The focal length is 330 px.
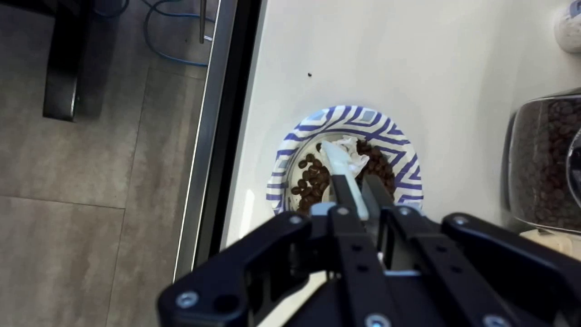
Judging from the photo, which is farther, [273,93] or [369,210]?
[273,93]

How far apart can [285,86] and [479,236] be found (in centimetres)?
24.1

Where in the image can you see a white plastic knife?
[337, 156]

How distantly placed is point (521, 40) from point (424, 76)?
0.145 meters

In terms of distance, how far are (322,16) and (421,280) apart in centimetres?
29.4

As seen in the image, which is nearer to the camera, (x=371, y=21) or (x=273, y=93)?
(x=273, y=93)

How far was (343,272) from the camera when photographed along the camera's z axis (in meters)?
0.088

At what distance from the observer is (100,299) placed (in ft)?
3.624

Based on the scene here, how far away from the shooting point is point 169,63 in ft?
3.742

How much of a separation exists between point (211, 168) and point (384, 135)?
0.178 metres

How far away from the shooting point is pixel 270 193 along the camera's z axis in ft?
0.927

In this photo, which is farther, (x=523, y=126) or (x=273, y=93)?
(x=523, y=126)

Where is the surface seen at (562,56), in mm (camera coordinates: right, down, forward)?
(338, -135, 419)

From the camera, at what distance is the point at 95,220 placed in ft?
3.578

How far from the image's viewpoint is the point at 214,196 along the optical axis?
0.359 metres

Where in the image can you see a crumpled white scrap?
(357, 161)

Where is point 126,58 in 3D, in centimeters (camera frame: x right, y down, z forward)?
(-54.8, -35.0, 110.2)

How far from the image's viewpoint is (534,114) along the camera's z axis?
340 mm

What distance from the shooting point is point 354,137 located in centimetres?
31.8
